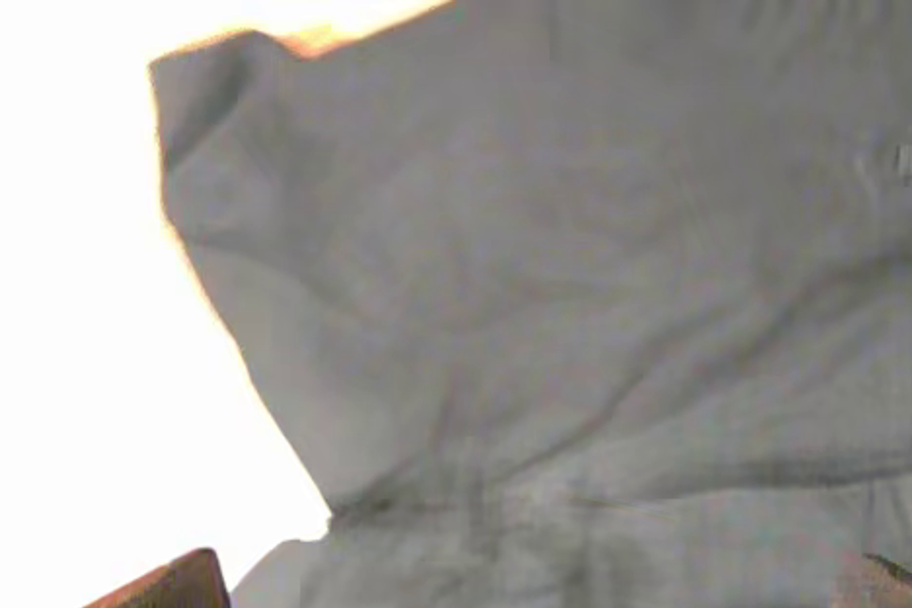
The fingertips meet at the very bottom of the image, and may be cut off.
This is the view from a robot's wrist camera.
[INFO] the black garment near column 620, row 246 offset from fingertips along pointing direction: 0.198 m
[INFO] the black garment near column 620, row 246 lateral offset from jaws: right: 0.032 m
